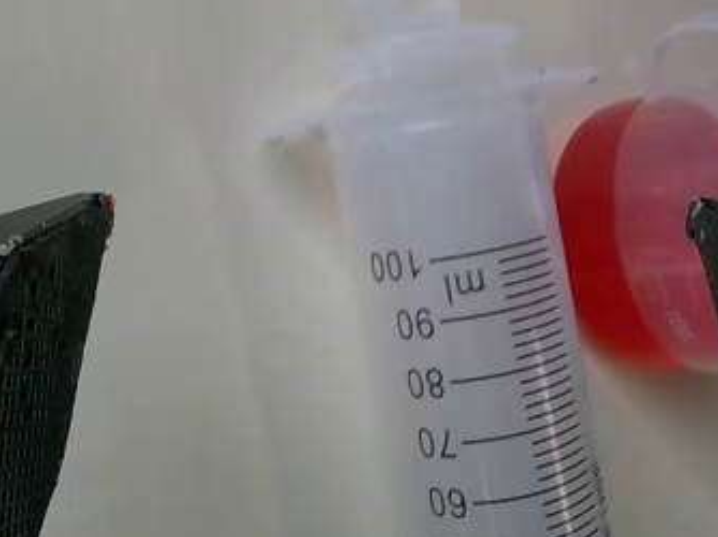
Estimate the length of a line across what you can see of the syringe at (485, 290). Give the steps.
Physical size ≈ 3.7 cm
Edge pixels: (362, 311), (564, 278)
Apparent size = √((564 − 362)² + (311 − 278)²) = 205 px
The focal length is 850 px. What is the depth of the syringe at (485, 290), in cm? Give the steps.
Distance from the camera = focal length × physical size ÷ apparent size = 850 × 3.7 ÷ 205 = 15.3 cm
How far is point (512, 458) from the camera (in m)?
0.145
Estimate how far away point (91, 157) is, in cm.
14.1
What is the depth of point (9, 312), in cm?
7.1
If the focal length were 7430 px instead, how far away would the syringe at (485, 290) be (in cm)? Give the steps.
Distance from the camera = focal length × physical size ÷ apparent size = 7430 × 3.7 ÷ 205 = 134.1 cm
